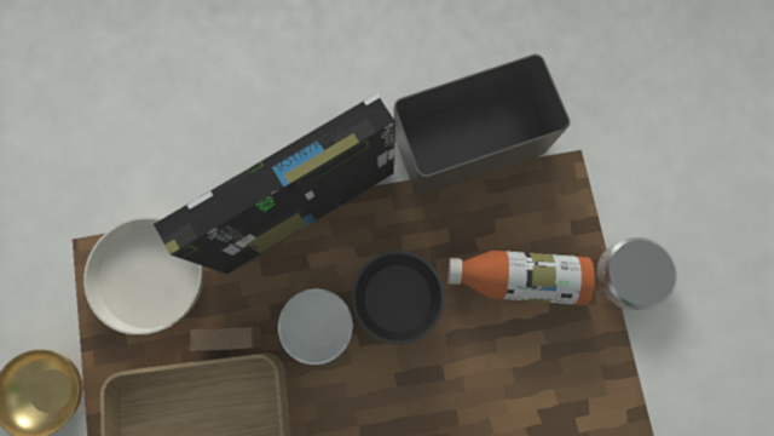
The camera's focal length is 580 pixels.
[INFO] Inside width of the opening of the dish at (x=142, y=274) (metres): 0.13
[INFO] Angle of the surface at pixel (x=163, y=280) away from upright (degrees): 90
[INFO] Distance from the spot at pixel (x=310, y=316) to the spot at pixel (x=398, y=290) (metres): 0.11
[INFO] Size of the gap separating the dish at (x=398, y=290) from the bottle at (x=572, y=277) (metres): 0.01
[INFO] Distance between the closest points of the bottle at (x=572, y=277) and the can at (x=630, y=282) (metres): 0.02
